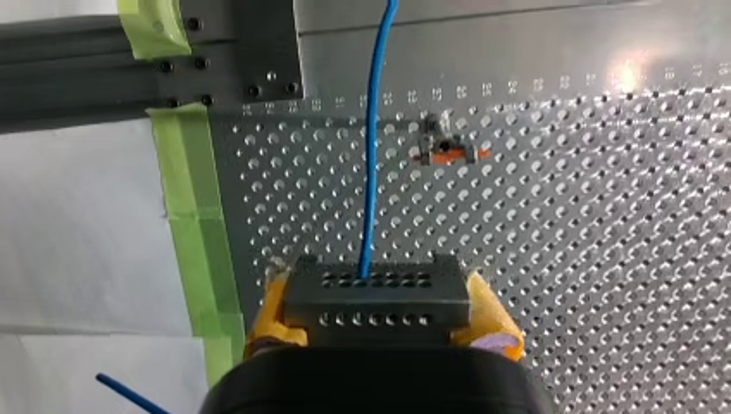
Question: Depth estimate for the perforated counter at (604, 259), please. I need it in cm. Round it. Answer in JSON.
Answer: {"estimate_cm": 45}

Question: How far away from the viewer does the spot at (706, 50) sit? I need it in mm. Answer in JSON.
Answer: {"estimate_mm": 399}

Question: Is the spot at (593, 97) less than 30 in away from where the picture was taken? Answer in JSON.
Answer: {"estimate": true}

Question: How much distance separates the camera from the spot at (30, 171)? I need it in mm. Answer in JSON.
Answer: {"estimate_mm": 472}

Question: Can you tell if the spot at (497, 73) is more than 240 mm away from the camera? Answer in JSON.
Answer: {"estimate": true}

